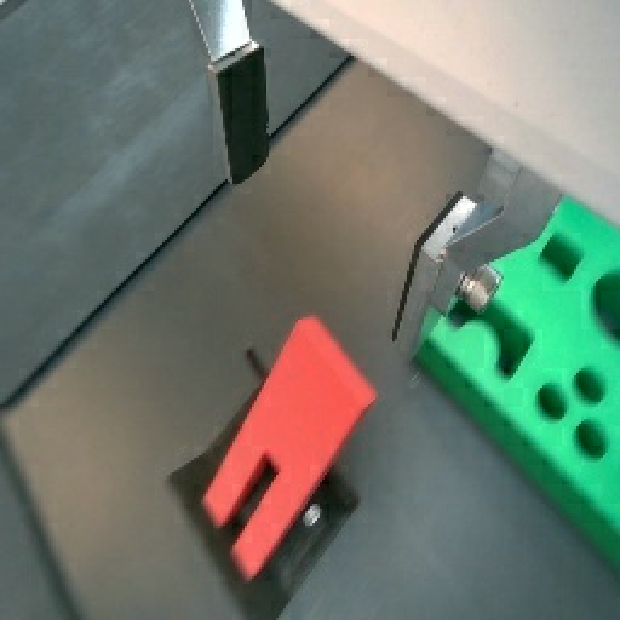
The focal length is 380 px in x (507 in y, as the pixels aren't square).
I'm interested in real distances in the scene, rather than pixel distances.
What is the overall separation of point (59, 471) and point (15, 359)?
98mm

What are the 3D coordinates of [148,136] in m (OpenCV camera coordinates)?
(-0.163, -0.137, 0.397)

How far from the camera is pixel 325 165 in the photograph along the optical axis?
0.44 metres

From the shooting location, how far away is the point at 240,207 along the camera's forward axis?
16.88 inches

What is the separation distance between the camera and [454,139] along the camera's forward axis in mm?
431

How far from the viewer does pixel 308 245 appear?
40.8cm

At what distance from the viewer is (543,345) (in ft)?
1.00

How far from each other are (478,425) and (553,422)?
0.06 meters

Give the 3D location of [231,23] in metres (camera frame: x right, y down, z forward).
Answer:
(-0.026, -0.077, 0.134)

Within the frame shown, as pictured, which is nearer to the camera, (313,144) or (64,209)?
(64,209)

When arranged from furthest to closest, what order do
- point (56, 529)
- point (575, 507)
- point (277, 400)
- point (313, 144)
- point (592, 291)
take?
point (313, 144)
point (56, 529)
point (592, 291)
point (575, 507)
point (277, 400)

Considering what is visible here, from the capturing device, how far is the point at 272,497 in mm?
280

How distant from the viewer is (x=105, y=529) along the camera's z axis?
34.2 cm

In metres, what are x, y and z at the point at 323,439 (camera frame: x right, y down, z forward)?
(0.014, 0.065, 0.254)

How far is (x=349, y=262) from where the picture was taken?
1.305ft

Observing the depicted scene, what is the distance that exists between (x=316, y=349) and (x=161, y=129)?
27.2 cm

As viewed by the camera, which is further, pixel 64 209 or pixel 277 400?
pixel 64 209

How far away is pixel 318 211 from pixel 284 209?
3.8 cm

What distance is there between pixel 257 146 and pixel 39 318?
339 millimetres

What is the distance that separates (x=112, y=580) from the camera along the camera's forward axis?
329 millimetres

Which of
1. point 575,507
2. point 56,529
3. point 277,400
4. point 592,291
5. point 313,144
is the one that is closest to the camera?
point 277,400

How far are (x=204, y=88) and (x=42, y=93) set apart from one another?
15.4 cm
